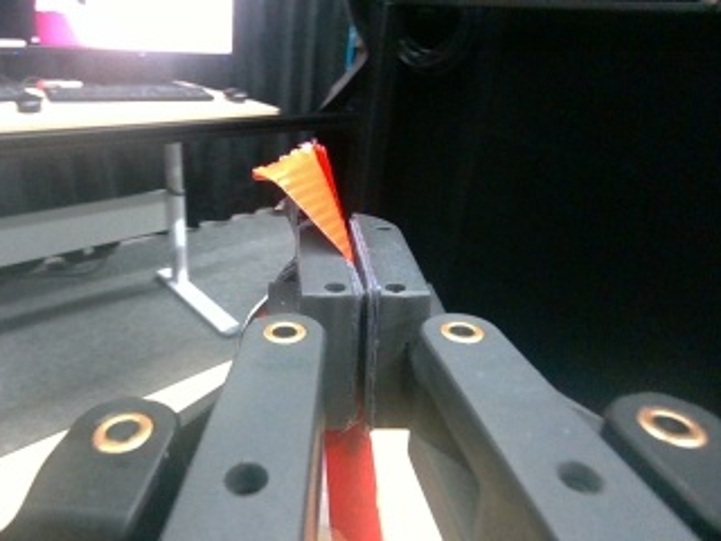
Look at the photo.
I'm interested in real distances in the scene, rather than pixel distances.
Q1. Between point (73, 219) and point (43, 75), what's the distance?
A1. 43 cm

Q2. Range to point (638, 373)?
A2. 96 cm

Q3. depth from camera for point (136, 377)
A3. 134 cm

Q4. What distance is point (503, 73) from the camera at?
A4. 109 cm

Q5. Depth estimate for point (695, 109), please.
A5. 85 cm

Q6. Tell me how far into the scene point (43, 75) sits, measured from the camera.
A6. 132 cm

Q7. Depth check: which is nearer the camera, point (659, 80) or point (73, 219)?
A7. point (659, 80)

